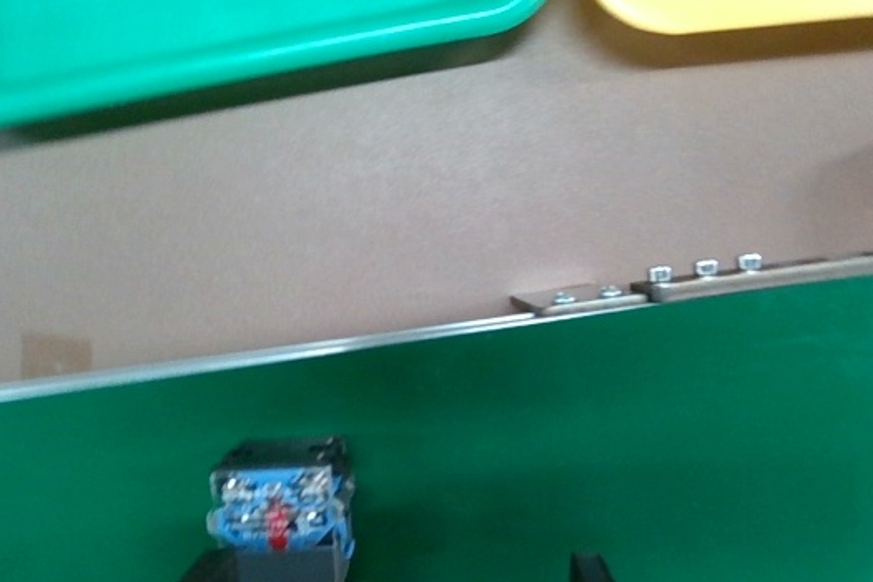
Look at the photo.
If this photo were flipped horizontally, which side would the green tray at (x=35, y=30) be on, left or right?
right
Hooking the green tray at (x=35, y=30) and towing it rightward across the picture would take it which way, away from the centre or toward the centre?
toward the centre
